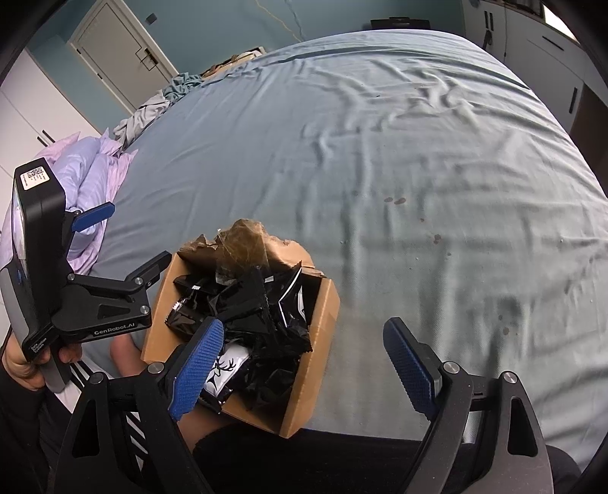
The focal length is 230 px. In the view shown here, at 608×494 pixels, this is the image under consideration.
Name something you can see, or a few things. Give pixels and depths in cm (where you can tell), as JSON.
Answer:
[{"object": "open cardboard box", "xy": [321, 334], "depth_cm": 17.1}, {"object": "door", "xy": [117, 48]}, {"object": "crumpled brown wrapper", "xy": [244, 244], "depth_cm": 19.6}]

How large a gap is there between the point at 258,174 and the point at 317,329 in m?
0.28

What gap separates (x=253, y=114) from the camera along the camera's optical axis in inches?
18.01

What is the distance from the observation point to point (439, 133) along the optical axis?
0.899ft

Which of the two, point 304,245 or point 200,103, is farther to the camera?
point 200,103

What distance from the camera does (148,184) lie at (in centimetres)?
51.1

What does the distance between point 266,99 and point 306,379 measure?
1.895ft

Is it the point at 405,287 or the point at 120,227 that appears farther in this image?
the point at 120,227

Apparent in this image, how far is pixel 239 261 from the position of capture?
0.20 metres

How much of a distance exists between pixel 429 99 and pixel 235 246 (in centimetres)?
41.5

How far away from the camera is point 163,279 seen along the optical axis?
8.75 inches

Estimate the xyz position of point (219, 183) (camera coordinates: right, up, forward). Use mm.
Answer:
(-147, 130, 381)

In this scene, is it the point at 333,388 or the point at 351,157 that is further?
the point at 351,157

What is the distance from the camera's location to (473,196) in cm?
22.2

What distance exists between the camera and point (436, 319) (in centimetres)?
19.5

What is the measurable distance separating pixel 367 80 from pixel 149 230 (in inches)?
22.05

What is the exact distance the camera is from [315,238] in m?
0.28

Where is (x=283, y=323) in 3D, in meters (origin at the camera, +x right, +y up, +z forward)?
(-0.014, -0.047, 0.161)
